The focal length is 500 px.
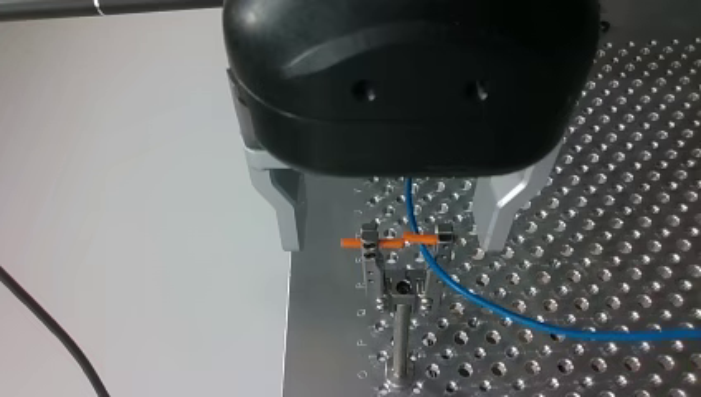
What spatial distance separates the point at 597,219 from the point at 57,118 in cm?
48.2

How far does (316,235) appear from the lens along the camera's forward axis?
36.8 centimetres

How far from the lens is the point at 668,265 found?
33.8cm

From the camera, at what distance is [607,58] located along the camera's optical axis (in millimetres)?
452

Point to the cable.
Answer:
(463,293)

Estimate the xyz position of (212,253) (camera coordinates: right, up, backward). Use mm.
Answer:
(-108, -30, -377)

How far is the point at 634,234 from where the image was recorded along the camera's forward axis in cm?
35.5

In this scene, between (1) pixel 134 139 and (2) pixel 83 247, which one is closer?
(2) pixel 83 247

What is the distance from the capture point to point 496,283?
338mm

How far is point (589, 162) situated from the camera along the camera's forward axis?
1.277 ft

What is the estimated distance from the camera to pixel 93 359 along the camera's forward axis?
33.7cm

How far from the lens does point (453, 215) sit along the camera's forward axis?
1.213 ft

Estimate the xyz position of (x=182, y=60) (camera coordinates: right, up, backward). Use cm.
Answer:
(-17.9, 15.8, -51.9)

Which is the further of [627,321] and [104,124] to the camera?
[104,124]

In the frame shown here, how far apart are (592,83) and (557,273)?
195 millimetres

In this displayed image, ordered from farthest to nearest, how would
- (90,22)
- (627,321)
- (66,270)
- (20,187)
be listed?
1. (90,22)
2. (20,187)
3. (66,270)
4. (627,321)

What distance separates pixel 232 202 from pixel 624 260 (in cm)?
29.0

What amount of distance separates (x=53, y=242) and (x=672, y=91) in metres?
0.52
